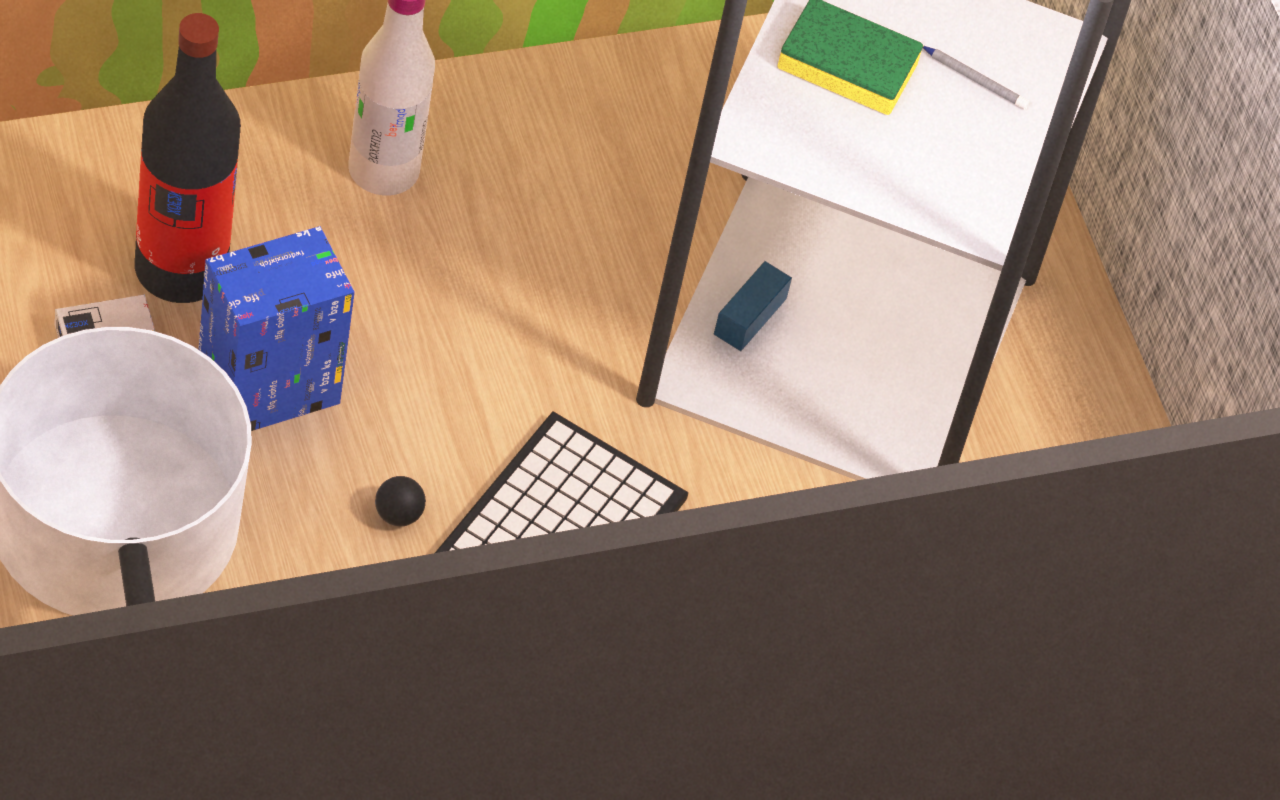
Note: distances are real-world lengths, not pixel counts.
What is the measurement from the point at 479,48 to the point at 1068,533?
1.260m

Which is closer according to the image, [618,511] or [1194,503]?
[1194,503]

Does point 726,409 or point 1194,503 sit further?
point 726,409

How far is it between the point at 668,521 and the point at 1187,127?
0.808m

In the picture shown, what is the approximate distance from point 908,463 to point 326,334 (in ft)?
1.602

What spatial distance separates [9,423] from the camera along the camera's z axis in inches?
133.17

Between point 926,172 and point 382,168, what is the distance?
524 mm

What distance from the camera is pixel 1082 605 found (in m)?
3.071

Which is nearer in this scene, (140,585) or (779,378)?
(140,585)

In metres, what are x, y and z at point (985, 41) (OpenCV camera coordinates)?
(0.267, -0.277, 3.385)

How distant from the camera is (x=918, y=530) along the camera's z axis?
9.573ft

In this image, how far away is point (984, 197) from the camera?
3.296m

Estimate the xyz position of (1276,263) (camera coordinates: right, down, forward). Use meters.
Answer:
(0.487, -0.104, 3.347)

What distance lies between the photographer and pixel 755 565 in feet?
9.495

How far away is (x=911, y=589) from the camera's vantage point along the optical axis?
9.782 feet

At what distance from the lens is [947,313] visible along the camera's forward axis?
11.904ft

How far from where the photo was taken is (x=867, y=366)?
11.764 ft

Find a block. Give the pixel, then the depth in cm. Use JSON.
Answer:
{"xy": [752, 306], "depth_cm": 356.6}

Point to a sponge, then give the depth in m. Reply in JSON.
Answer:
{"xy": [850, 55], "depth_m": 3.326}
